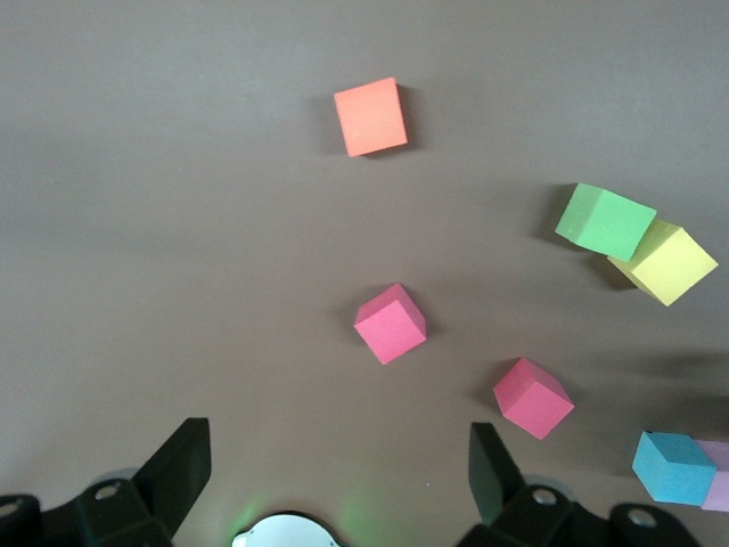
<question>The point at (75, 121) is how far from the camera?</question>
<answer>That's 51.3 centimetres.</answer>
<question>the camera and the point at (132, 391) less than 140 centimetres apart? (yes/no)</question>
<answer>yes</answer>
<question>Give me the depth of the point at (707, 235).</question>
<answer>About 50.0 centimetres from the camera.</answer>
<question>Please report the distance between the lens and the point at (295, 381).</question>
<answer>The point at (295, 381) sits about 60.3 centimetres away.</answer>
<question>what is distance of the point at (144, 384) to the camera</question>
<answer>That's 62.4 centimetres.</answer>
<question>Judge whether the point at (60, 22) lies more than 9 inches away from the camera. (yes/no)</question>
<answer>yes</answer>
